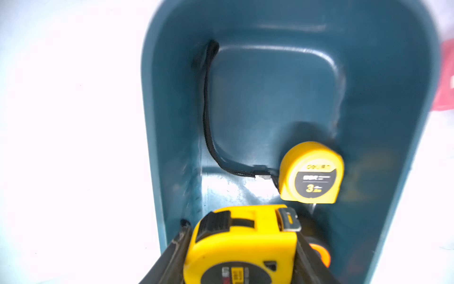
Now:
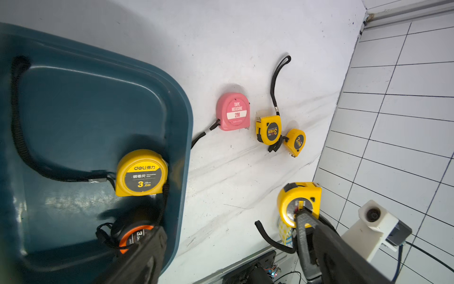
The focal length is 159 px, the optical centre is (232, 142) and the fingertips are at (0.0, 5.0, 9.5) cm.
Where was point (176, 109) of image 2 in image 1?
[373, 74]
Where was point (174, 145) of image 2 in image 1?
[359, 135]
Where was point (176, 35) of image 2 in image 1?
out of view
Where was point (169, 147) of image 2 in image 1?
[344, 138]
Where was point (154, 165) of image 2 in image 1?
[330, 164]
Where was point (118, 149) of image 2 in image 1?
[279, 141]
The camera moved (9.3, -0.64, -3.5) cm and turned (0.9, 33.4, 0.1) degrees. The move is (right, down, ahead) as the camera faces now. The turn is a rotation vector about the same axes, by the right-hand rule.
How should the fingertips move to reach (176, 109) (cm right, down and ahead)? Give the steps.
Match in image 1: (373, 74)
Lens distortion: small
With the camera's turn undone = (373, 74) rotated by (-0.9, -33.4, -0.1) degrees = (254, 93)
Disparity in x = 254 - 176 = 78 px
Pixels from centre = 254 - 232 = 22 px
Depth = (focal length * move right - pixels from centre * move ahead) / disparity = (159 * 9.3 - 22 * (-3.5)) / 78 = (1478.7 - (-77)) / 78 = 1555.7 / 78 = 19.9 cm
Right of the camera ≈ -7.1 cm
Down from the camera ≈ -3.9 cm
From the fingertips = (right, down, depth) - fingertips = (-7.1, -3.9, 19.9) - (0.0, 5.0, 9.5) = (-7.1, -8.9, 10.4) cm
If I closed now, would that point be between the fingertips? no
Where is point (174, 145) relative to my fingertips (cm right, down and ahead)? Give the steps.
Match in image 1: (359, 135)
Lens distortion: small
With the camera's turn undone = (359, 135) rotated by (-0.9, -33.4, -0.1) degrees = (246, 139)
Disparity in x = 246 - 174 = 72 px
Pixels from centre = 246 - 232 = 14 px
Depth = (focal length * move right - pixels from centre * move ahead) / disparity = (159 * 9.3 - 14 * (-3.5)) / 72 = (1478.7 - (-49)) / 72 = 1527.7 / 72 = 21.2 cm
Right of the camera = (x - centre x) * depth / focal length = (174 - 232) * 21.2 / 159 = -7.7 cm
Down from the camera = (y - centre y) * depth / focal length = (145 - 142) * 21.2 / 159 = 0.4 cm
From the fingertips = (right, down, depth) - fingertips = (-7.7, 0.4, 21.2) - (0.0, 5.0, 9.5) = (-7.7, -4.6, 11.7) cm
If I closed now, would that point be between the fingertips? no
